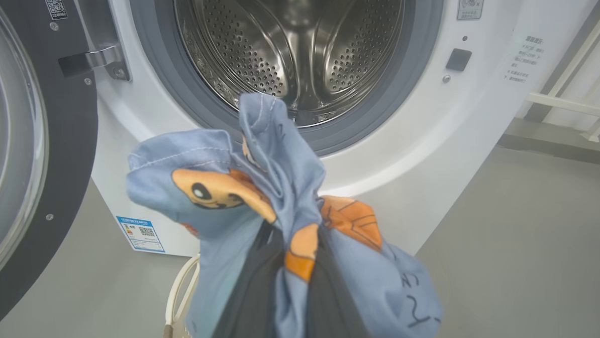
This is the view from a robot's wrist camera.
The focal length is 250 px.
Which object, point (x=27, y=144) or the washing machine door seen at (x=71, y=143), has more distance to the camera?
the washing machine door seen at (x=71, y=143)
Do you think point (x=167, y=294) or point (x=75, y=140) is closer to the camera?
point (x=75, y=140)
For point (x=162, y=327) and point (x=68, y=93), which is farther from the camera?
point (x=162, y=327)
Measure the straight-line distance from the washing machine door seen at (x=71, y=143) to point (x=27, y=144).
3.5 cm
From this vantage point, how far off is point (x=391, y=176)?
35.0 cm
In this picture, how far from the camera is point (x=146, y=324)?
41.4 cm
What is the distance between point (x=68, y=93) and point (x=75, y=140), measured point to point?
4.8 cm
